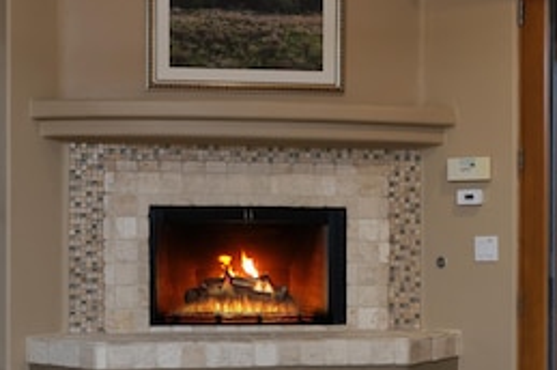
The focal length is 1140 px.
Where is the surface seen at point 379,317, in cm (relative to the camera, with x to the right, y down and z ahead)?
(45, 60, 510)

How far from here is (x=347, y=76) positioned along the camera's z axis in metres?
5.09

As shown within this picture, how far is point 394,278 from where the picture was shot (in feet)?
16.8

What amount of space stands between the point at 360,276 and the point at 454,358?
0.55m

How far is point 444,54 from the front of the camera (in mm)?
5095

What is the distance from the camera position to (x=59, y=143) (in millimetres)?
4982

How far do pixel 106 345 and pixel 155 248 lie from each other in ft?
1.97

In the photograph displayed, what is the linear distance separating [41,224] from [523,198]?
2.07 metres

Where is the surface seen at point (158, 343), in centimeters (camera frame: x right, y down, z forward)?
(-49, 64, 461)

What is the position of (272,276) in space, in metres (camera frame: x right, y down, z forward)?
(-0.03, 0.42, 5.17)

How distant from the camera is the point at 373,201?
5.14m

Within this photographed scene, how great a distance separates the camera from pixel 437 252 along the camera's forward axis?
5.08m

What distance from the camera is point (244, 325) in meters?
5.08

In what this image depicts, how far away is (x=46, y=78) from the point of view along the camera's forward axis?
195 inches

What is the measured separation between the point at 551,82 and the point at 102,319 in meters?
2.19

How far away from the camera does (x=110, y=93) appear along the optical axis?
4983 mm

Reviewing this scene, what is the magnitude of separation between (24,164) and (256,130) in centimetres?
99

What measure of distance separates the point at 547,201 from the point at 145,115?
1.73 meters
